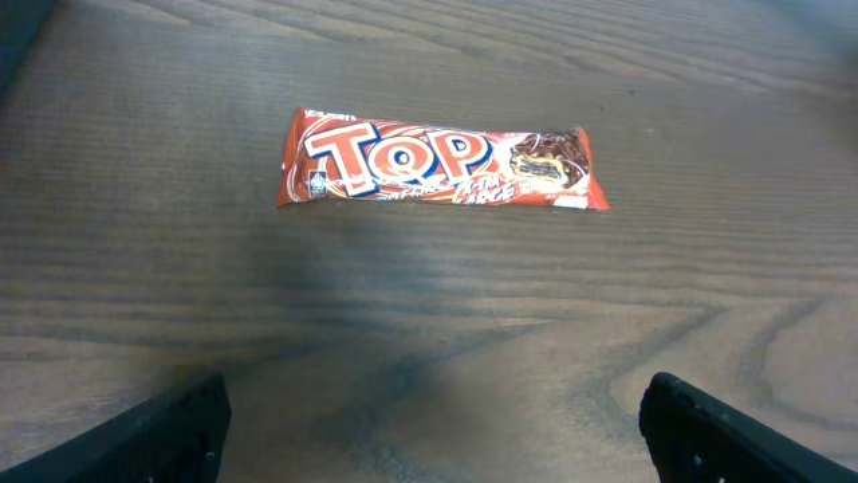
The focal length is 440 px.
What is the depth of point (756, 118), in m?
0.343
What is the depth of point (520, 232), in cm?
23.4
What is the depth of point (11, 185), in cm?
17.6
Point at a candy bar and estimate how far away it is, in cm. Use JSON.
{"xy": [355, 158], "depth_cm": 20.7}
